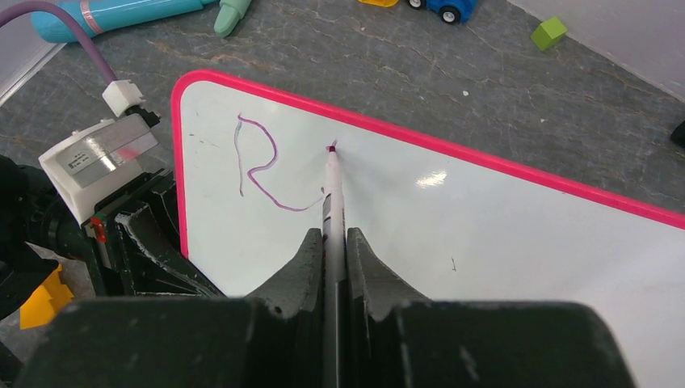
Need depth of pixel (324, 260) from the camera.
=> About 11.8 centimetres.
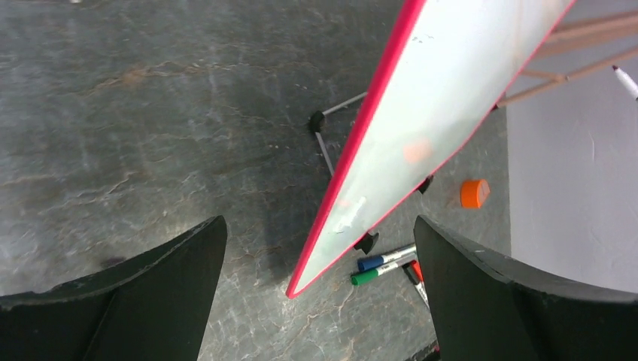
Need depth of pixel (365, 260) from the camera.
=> About 40.4 centimetres.
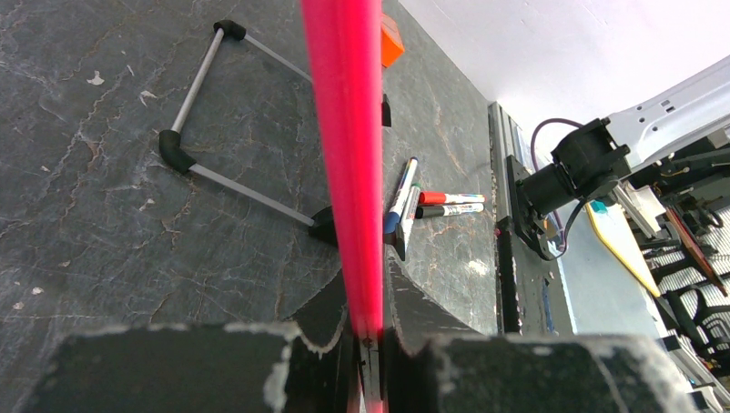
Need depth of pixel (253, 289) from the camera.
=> About 21.4 centimetres.
